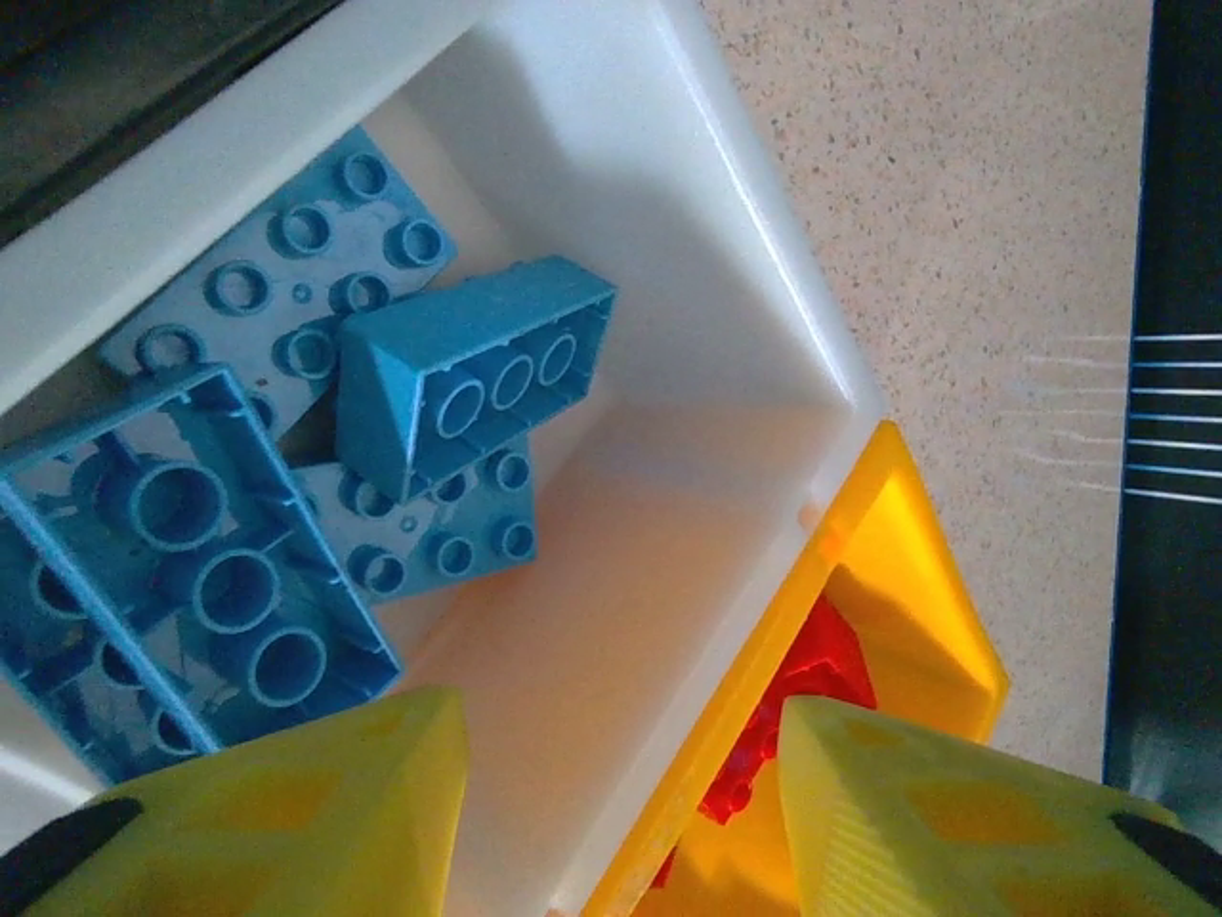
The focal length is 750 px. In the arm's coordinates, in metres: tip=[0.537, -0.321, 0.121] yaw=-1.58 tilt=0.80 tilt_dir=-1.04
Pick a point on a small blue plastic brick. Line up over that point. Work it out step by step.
Small blue plastic brick: pixel (455, 371)
Going straight down, the gripper lands at: (373, 599)
Gap right in the picture ≈ 0.012 m
Gap up in the picture ≈ 0.045 m
Picture right, in the arm's axes = (cos(yaw), sin(yaw)) = (cos(-1.58), sin(-1.58)) = (-0.009, -1.000)
Picture up, in the arm's axes = (-sin(yaw), cos(yaw)) = (1.000, -0.009)
Move = gap right * picture right + gap up * picture up = 0.012 * (-0.009, -1.000) + 0.045 * (1.000, -0.009) = (0.045, -0.012) m
Target = tip + move = (0.537, -0.321) + (0.045, -0.012) = (0.582, -0.333) m
Length of the move = sqrt(0.045^2 + (-0.012)^2) = 0.047 m
Already lined up (within 0.02 m)? 0.047 >= 0.02, so no
